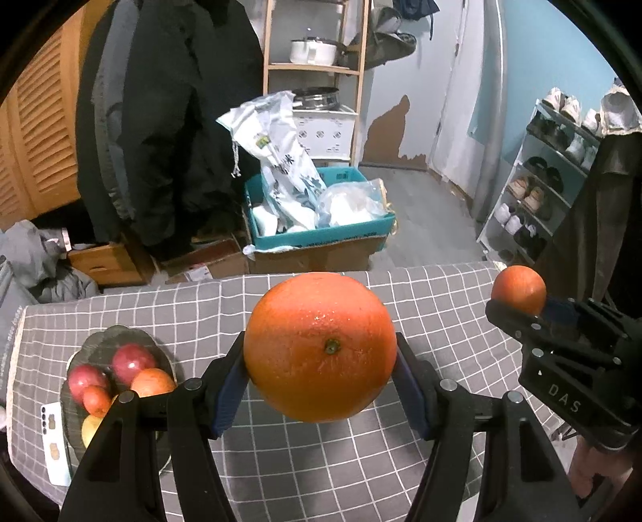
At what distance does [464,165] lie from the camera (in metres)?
1.439

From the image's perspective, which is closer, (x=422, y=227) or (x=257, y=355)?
(x=257, y=355)

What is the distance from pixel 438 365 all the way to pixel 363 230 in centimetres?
35.6

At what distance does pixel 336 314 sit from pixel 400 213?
4.320ft

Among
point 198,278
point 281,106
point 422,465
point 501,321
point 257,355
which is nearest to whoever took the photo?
point 257,355

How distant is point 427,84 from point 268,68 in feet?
4.374

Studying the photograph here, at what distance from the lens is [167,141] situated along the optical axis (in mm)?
388

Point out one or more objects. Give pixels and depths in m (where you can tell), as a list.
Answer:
- shoe rack (542, 189)
- orange fruit (153, 382): 0.204 m
- dark glass plate (94, 347)
- grey checked tablecloth (433, 305): 0.405 m
- white phone (52, 442)

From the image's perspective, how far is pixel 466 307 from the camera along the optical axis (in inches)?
16.03

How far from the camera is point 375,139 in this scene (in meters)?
1.516

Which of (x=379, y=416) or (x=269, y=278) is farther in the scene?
(x=269, y=278)

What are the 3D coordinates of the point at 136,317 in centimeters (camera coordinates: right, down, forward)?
(-30.2, 7.7, 31.8)

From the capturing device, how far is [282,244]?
52.8cm

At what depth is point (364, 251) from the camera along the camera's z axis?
0.647 metres

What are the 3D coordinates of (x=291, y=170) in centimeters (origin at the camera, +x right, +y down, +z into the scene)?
(-7.1, -25.4, 58.1)

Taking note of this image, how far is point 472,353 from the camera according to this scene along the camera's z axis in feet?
1.141

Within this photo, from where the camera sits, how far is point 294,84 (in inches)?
30.41

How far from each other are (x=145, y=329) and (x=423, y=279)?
0.489 m
